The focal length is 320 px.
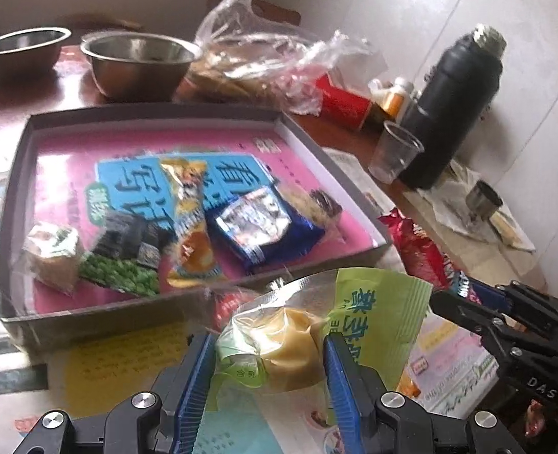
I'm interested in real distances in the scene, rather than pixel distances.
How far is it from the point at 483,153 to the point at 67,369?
947mm

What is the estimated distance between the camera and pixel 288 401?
0.573 ft

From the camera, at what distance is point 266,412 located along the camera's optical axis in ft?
0.542

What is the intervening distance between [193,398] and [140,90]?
1.266 feet

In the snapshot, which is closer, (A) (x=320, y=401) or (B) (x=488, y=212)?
(A) (x=320, y=401)

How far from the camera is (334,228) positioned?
27.1cm

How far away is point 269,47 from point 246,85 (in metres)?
0.070

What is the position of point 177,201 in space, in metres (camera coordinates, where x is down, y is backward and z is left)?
(-0.018, -0.210, 0.069)

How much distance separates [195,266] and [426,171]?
0.410 m

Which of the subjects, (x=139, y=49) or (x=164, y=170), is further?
(x=139, y=49)

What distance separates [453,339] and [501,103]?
2.385 feet

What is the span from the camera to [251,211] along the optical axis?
22.6 cm

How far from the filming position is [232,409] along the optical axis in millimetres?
160

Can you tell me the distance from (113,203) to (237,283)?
0.415 feet

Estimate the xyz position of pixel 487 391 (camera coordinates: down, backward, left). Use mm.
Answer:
(158, -236, -213)

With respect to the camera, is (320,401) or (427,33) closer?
(320,401)

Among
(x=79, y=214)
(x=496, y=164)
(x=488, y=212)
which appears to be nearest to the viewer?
(x=79, y=214)

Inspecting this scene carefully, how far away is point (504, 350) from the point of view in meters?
0.138

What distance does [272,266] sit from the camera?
21.0cm

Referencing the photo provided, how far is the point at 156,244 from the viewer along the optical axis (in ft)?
0.607

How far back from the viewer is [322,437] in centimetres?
16.3

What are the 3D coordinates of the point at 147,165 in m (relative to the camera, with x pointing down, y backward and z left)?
(-0.058, -0.269, 0.120)

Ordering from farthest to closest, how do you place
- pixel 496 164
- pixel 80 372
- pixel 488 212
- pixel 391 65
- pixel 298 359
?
1. pixel 391 65
2. pixel 496 164
3. pixel 488 212
4. pixel 80 372
5. pixel 298 359
